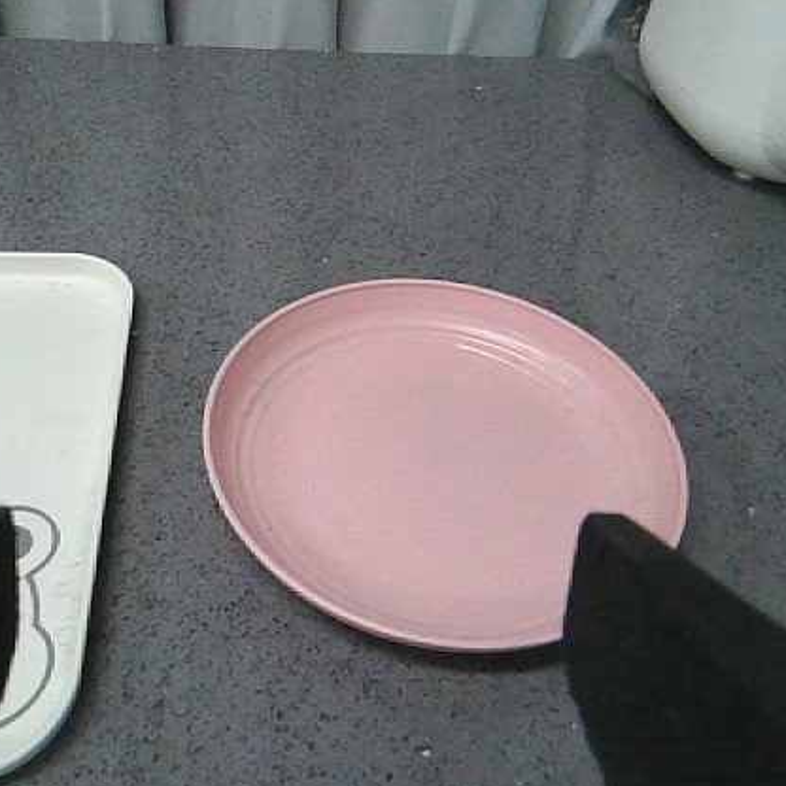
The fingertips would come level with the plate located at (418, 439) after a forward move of 0.271 m.
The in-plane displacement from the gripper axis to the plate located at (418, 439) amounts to 0.054 m to the right and 0.117 m down.
